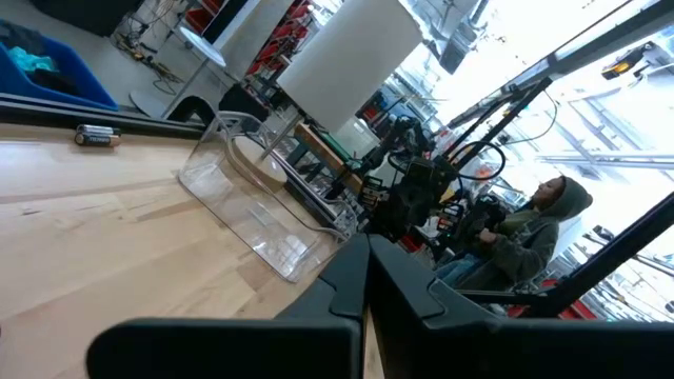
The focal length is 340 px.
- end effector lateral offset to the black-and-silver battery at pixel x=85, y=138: 29.0cm left
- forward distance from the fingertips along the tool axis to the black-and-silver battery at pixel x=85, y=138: 27.2cm
